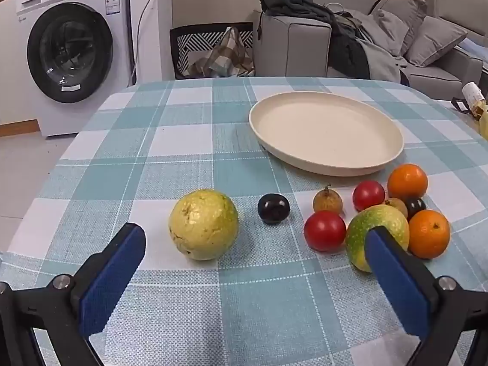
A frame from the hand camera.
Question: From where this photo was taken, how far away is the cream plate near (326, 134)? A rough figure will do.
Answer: 33 cm

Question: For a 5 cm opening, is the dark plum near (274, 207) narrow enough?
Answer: yes

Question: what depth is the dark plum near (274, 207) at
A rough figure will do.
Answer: 20 cm

